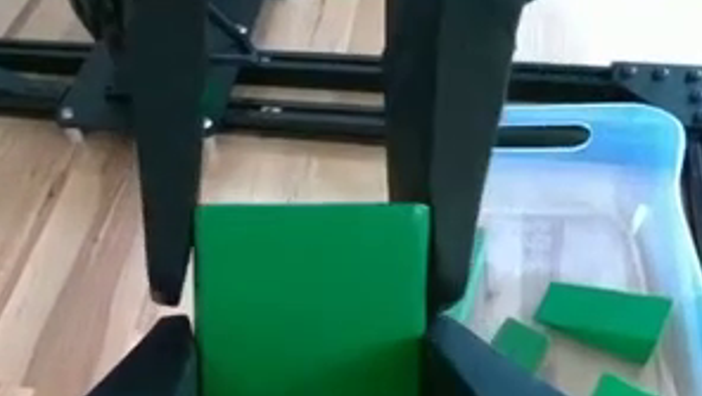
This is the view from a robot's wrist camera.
What's farther from the viewpoint: the surface at x=577, y=352 or the green block seen at x=309, y=352? Tell me briefly.
Answer: Probably the surface at x=577, y=352.
What's the depth of the surface at x=235, y=285 in this frame in cm? Round it. Tell me briefly.
Answer: 10 cm from the camera.
what is distance of the surface at x=311, y=368 to the camera
(Unit: cm) Round it. Answer in a sentence.
Answer: That's 10 cm.
